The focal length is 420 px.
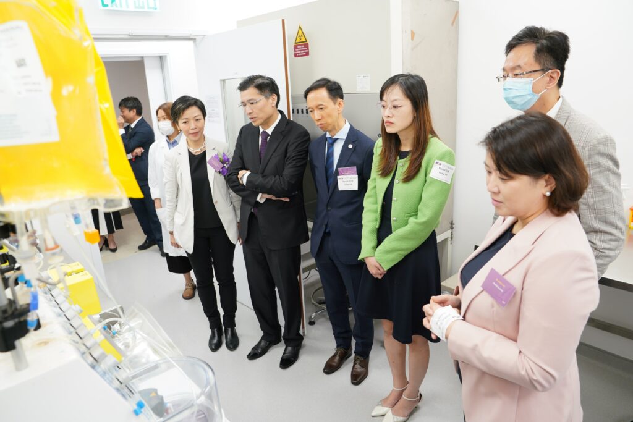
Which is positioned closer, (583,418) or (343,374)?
(583,418)

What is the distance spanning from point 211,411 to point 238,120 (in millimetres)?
2484

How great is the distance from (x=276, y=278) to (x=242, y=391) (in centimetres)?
67

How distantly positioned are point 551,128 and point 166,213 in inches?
89.3

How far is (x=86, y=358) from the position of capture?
808 mm

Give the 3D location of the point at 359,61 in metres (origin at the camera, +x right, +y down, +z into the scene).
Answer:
(0.27, -0.93, 2.61)

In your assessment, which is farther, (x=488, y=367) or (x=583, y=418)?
(x=583, y=418)

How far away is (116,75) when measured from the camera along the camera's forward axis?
20.4 feet

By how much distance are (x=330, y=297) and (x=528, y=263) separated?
1604 mm

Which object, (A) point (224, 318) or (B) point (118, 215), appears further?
(B) point (118, 215)

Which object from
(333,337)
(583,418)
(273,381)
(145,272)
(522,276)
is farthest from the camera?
(145,272)

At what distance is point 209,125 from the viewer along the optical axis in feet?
11.0

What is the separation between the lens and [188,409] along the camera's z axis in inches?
37.2

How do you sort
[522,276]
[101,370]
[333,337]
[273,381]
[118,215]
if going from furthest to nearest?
[118,215] > [333,337] > [273,381] > [522,276] > [101,370]

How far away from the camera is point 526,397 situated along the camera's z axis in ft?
3.55

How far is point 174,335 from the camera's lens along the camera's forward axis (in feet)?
9.91

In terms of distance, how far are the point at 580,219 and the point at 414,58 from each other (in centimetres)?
140

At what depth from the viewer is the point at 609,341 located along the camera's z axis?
254 centimetres

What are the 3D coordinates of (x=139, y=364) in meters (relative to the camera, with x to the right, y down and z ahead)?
(-0.47, 0.41, 1.10)

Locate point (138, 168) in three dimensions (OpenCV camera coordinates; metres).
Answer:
(-1.86, -0.44, 4.36)

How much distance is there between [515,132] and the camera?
1036mm

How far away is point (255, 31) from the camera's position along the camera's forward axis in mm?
2635

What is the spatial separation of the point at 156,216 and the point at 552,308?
14.2 ft
